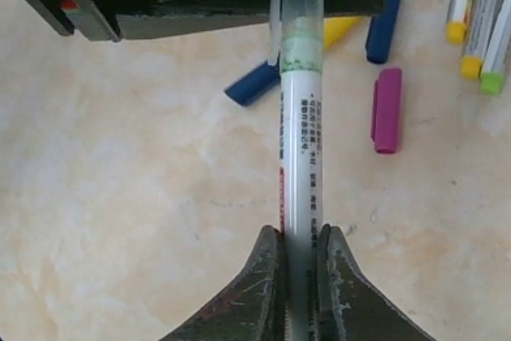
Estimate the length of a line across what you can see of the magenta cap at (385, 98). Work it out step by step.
Real span ~ 4.2 cm
Endpoints: (384, 153), (387, 68)
Span in pixels = sqrt((387 - 384)**2 + (153 - 68)**2) = 85 px
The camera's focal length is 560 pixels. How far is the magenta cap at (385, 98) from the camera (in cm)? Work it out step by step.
Distance from the camera = focal length * real span / span in pixels = 560 * 4.2 / 85 = 27.7 cm
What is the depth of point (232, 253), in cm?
28.9
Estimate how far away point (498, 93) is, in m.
0.26
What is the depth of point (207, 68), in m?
0.33
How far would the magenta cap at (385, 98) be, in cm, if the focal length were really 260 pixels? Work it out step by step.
Distance from the camera = focal length * real span / span in pixels = 260 * 4.2 / 85 = 12.8 cm
